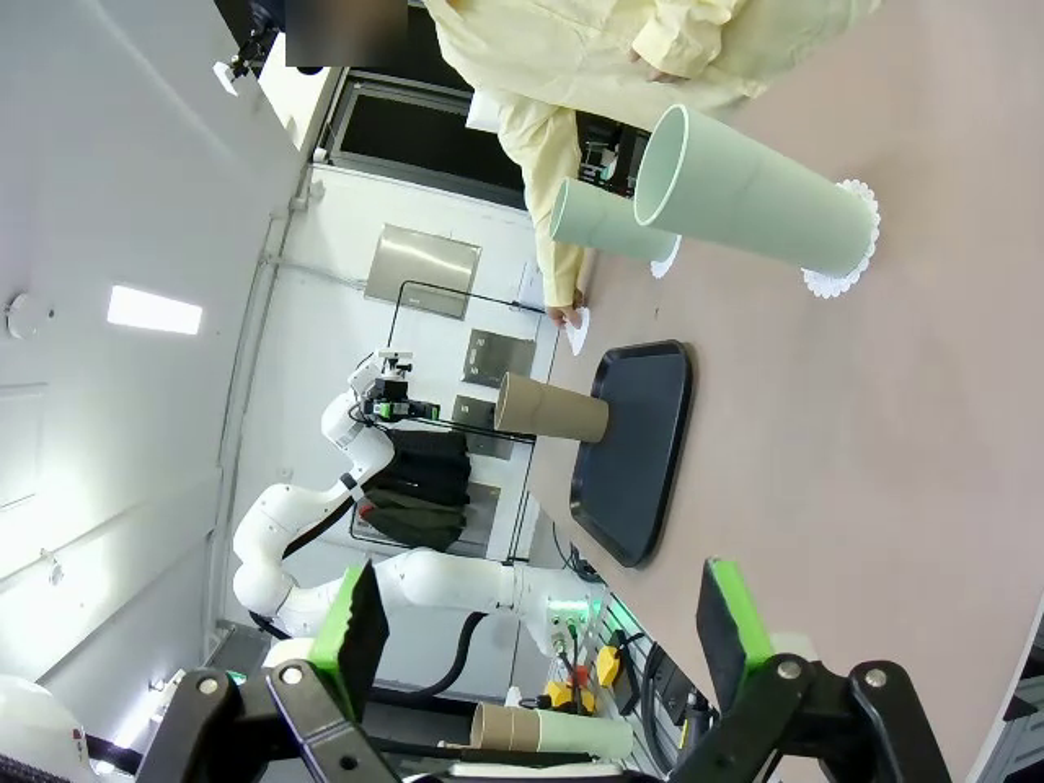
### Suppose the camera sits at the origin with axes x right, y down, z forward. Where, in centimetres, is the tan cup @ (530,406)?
(0.7, -0.7, 83.0)

